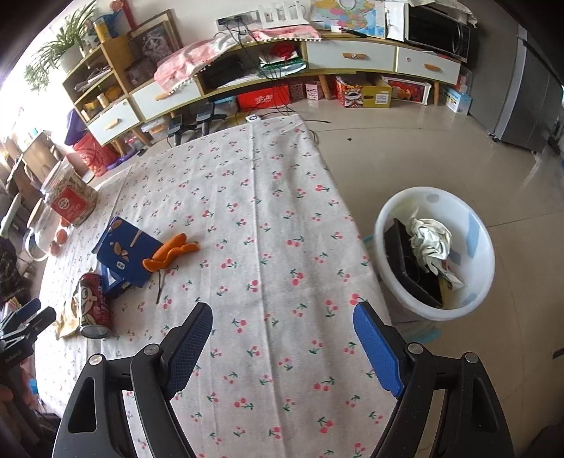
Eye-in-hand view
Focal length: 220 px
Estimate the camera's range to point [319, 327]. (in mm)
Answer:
Depth: 195 mm.
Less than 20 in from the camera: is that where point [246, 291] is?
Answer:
yes
